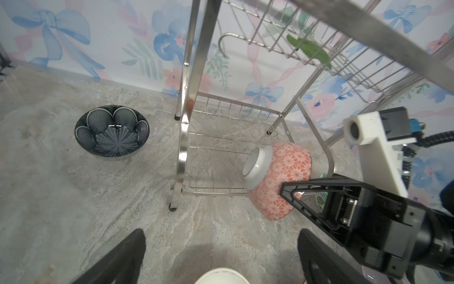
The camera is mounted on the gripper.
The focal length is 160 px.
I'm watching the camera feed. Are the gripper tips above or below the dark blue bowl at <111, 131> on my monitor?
Below.

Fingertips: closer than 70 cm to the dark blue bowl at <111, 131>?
Yes.

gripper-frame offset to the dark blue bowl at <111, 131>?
Left: 22.9 cm, down: 3.6 cm, forward: 25.0 cm.

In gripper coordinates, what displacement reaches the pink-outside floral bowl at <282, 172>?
Right: 7.7 cm, down: 3.0 cm, forward: 10.3 cm.

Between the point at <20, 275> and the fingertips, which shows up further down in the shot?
The point at <20, 275>.

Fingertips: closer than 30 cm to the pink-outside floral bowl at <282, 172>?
Yes.

